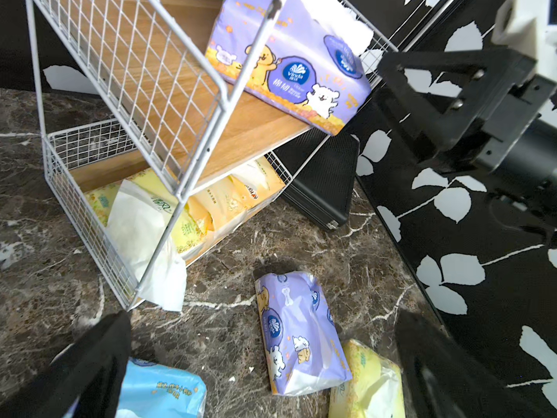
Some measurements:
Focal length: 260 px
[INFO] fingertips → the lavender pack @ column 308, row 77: 19 centimetres
